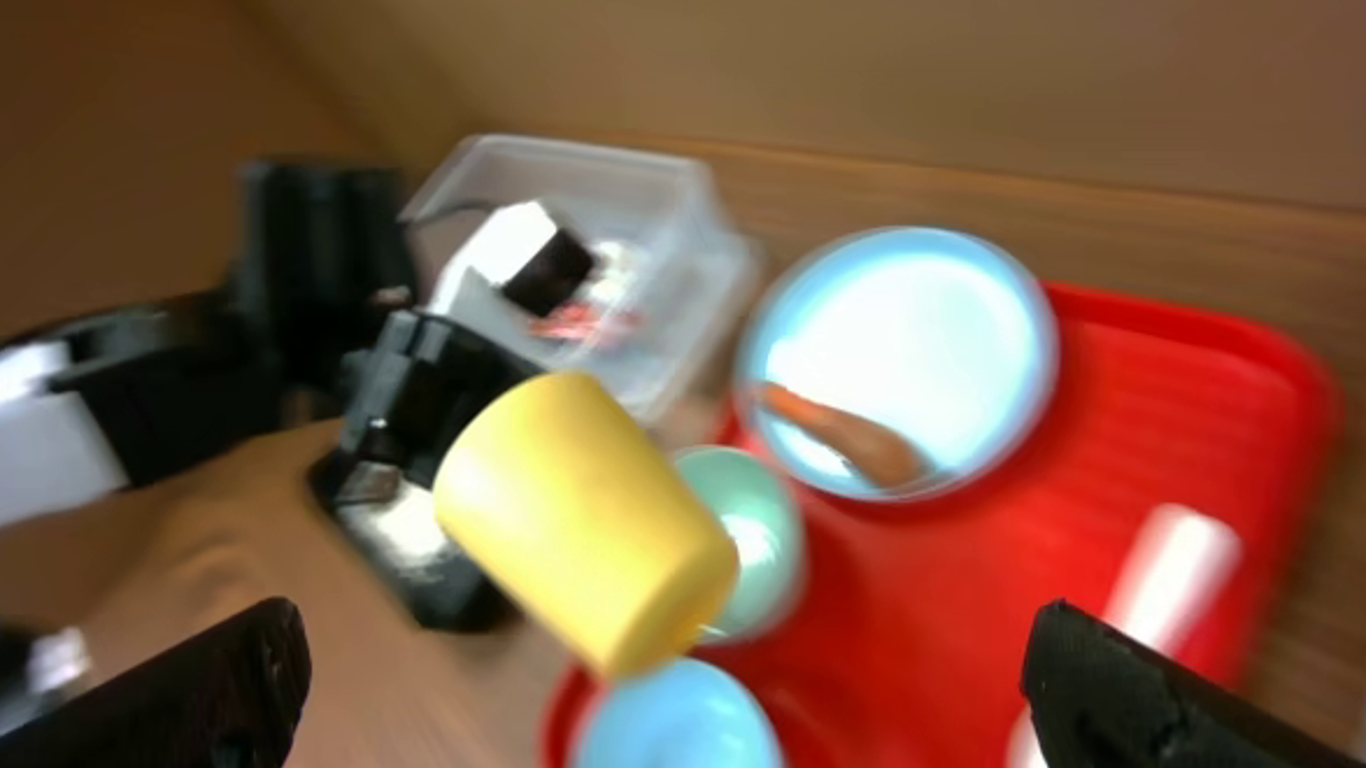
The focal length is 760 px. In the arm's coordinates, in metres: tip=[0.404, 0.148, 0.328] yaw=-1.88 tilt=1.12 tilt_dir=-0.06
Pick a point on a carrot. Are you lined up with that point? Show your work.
Carrot: pixel (827, 436)
Going straight down, the gripper lands: below the picture
Error right in the picture ≈ -0.054 m
Error up in the picture ≈ 0.206 m
Picture right, in the arm's axes = (cos(yaw), sin(yaw)) = (cos(-1.88), sin(-1.88)) = (-0.304, -0.953)
Picture up, in the arm's axes = (-sin(yaw), cos(yaw)) = (0.953, -0.304)
Move = error right × picture right + error up × picture up = -0.054 × (-0.304, -0.953) + 0.206 × (0.953, -0.304) = (0.213, -0.011) m
New position = tip + move = (0.404, 0.148) + (0.213, -0.011) = (0.617, 0.137) m
Length of the move = √(0.213² + (-0.011)²) = 0.213 m
Lined up (within 0.02 m)? 0.213 ≥ 0.02, so no
